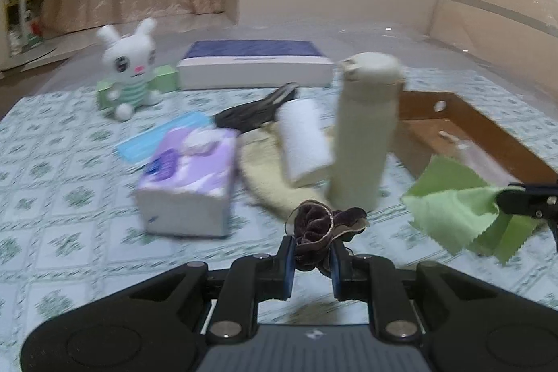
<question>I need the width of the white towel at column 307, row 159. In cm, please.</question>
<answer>I'd put it at 5.8 cm.</answer>
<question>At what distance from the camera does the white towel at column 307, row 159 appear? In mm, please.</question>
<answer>The camera is 345 mm from the white towel at column 307, row 159.</answer>
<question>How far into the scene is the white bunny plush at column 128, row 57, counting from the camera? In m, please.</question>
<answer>The depth is 0.441 m.</answer>
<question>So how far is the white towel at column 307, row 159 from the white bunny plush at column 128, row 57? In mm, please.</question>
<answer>It comes to 393 mm.</answer>
